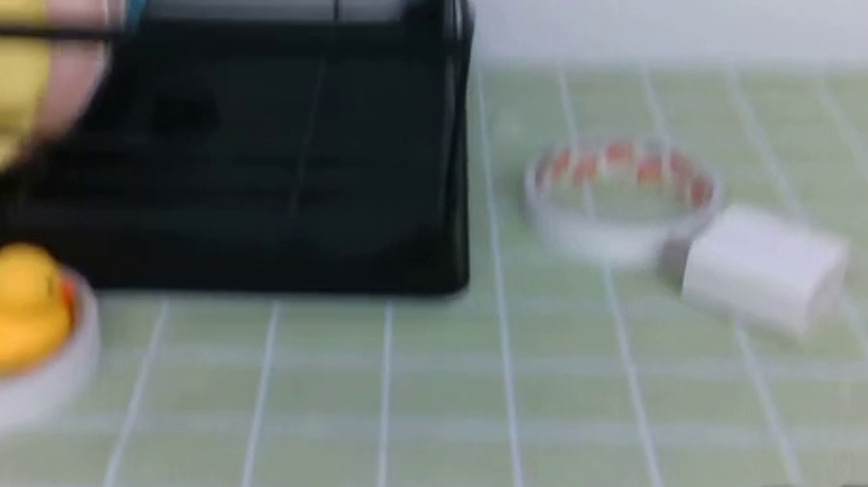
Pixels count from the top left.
For a robot that picked up the white block at (765, 268), which way would it carry it to reach the rack at (268, 144), left or right in the frame? left
When the rack at (268, 144) is moved to the white block at (765, 268), is the motion up or down in the image? down
Is the white block at (765, 268) over 30 millimeters across? Answer yes or no. yes
